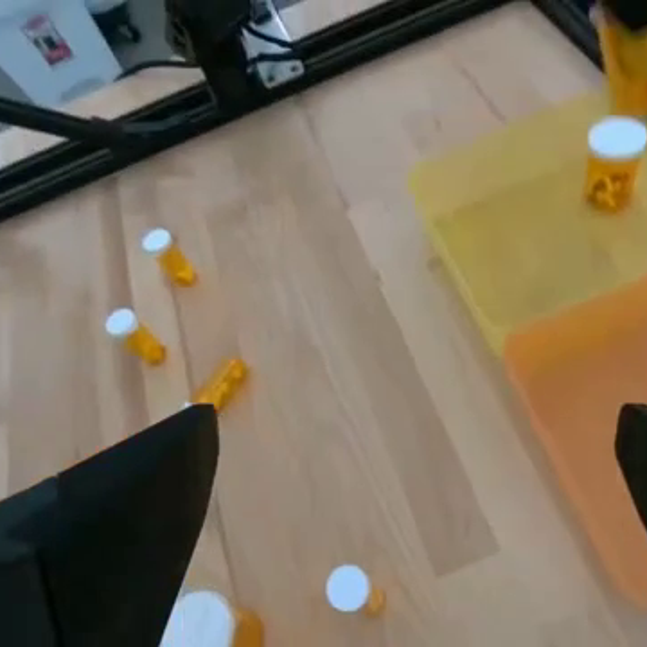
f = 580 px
right or left: which way should the yellow tray located at (534,252) be moved, in this photo, to come into line with the gripper?

left

in the photo, does the white cap located at (619,133) have to go down or up to get to the yellow tray located at (534,252)?

down

Is the white cap located at (619,133) positioned to the left of the end effector? Answer yes or no.

no

